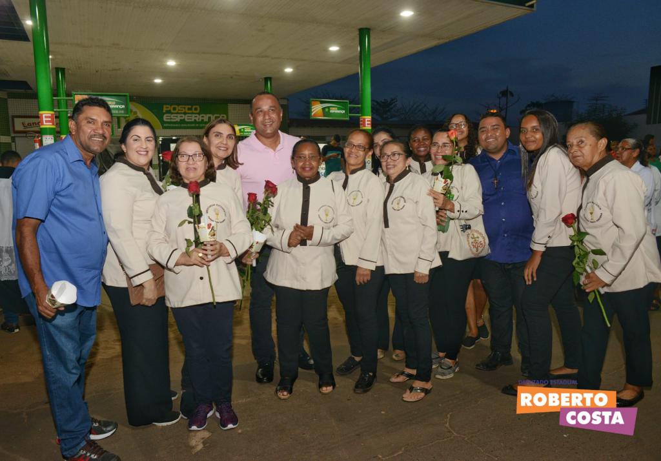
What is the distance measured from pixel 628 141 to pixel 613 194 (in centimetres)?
343

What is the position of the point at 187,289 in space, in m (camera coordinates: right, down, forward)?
(-0.92, 0.38, 3.05)

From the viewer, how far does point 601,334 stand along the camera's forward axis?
3295mm

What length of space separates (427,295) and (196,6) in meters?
7.27

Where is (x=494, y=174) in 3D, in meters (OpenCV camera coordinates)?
(1.35, -0.46, 3.91)

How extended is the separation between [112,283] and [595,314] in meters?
3.25

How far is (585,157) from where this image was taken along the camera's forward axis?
3223 millimetres

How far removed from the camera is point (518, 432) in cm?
315

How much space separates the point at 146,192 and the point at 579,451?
3.14m

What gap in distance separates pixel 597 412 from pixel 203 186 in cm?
309

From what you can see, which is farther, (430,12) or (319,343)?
(430,12)

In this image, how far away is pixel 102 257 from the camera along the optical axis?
9.64ft

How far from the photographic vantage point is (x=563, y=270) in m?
3.47

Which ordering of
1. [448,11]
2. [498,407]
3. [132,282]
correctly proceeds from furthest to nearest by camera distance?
[448,11] → [498,407] → [132,282]

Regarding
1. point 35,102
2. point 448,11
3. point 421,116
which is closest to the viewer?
point 448,11

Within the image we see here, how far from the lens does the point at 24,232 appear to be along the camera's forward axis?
2562 millimetres

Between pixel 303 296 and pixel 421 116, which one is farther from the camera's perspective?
pixel 421 116

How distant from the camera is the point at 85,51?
1180cm

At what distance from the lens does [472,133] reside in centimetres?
437

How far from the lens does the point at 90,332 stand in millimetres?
3059

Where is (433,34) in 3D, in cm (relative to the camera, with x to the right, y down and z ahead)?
(236, -449, 1093)

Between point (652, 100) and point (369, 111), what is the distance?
18631 millimetres
